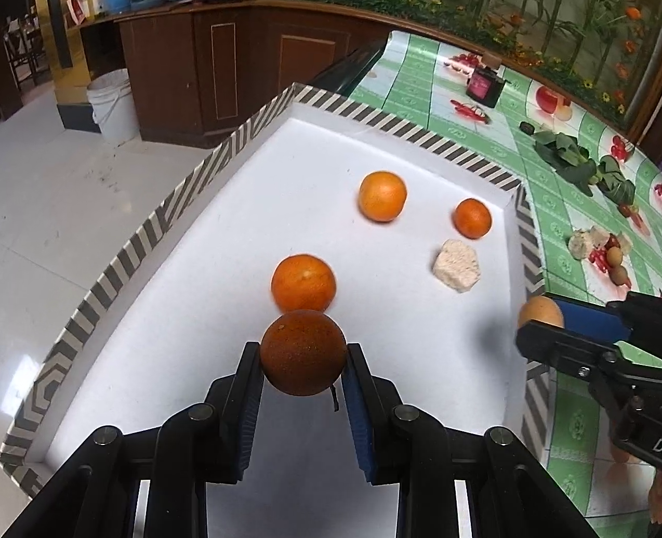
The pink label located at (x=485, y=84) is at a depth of 41.7 centimetres.
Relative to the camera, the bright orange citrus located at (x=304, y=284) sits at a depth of 14.9 centimetres.
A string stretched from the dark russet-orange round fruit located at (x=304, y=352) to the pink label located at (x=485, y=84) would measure 52.6 centimetres.
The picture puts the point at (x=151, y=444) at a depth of 6.1 centimetres.
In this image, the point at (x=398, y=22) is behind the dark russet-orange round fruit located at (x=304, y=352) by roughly 81.6 centimetres.
